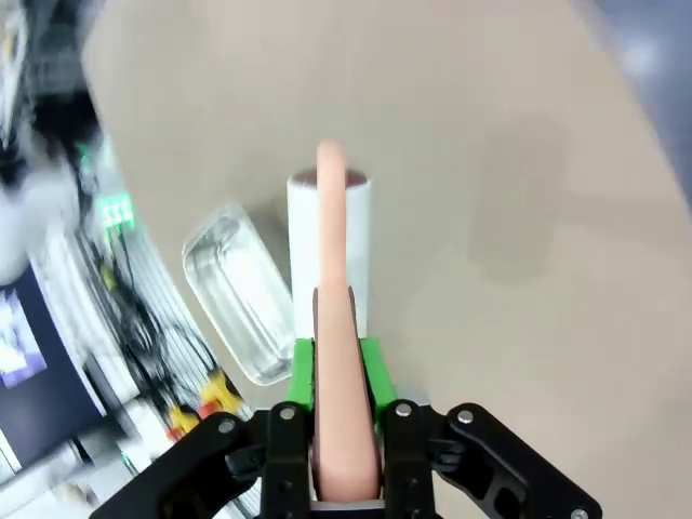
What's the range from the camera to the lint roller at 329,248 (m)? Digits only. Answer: 0.168
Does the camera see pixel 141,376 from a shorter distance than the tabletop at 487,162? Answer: no
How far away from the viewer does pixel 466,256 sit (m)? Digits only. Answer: 0.343
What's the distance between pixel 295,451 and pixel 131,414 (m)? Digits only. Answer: 1.246
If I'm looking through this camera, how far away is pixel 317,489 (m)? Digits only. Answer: 0.090
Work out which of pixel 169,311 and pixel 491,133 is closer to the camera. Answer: pixel 491,133
